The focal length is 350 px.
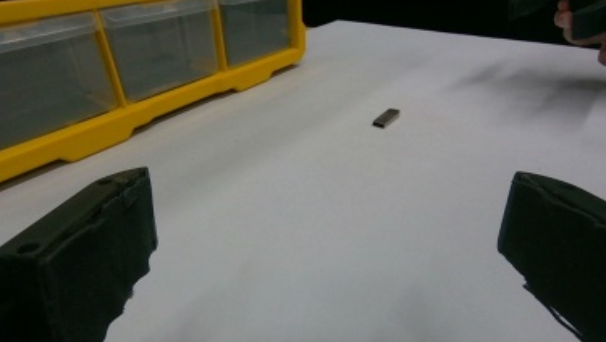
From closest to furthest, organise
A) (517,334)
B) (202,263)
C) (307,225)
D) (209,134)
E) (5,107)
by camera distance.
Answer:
(517,334) → (202,263) → (307,225) → (5,107) → (209,134)

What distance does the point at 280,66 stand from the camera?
1.452 ft

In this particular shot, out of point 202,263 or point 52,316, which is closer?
point 52,316

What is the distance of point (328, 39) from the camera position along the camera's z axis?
1.994 ft

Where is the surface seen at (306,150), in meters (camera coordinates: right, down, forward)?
(0.002, -0.016, 0.286)

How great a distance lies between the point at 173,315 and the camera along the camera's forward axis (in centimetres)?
16.0

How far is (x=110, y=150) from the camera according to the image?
29.0cm

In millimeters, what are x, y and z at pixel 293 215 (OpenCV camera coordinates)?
(-6, 28, 219)

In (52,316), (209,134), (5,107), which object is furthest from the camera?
(209,134)

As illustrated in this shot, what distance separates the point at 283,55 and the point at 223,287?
33.8 cm

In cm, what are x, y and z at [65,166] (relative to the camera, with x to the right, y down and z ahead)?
(-18.8, -0.3, 26.9)

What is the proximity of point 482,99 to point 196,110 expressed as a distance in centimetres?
29.8

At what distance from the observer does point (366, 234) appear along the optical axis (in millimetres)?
204

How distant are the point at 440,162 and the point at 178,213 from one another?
193 millimetres

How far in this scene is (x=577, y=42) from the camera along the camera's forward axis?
313 mm

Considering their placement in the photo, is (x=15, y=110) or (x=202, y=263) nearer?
(x=202, y=263)

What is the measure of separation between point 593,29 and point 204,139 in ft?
1.088

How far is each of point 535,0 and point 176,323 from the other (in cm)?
43.3

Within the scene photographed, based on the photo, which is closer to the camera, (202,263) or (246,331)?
(246,331)

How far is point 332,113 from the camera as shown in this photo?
1.134 ft

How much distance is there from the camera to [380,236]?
0.203 meters

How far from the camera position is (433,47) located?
1.796 feet

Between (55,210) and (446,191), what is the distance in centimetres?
22.3
